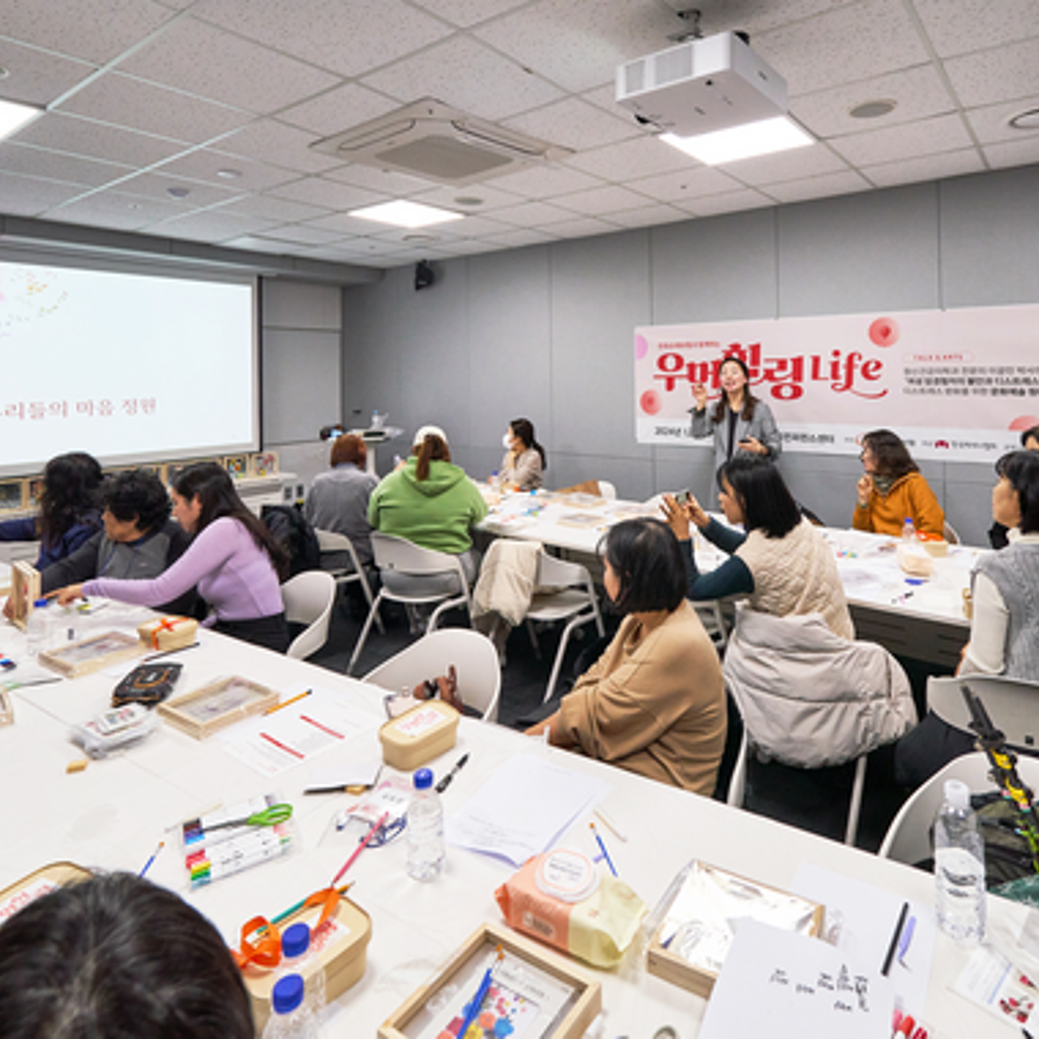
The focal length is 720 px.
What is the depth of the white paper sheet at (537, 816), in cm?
145.1
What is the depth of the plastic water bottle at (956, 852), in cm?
112.3
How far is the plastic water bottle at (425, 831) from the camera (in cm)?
127.1
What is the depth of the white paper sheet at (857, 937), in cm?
111.8
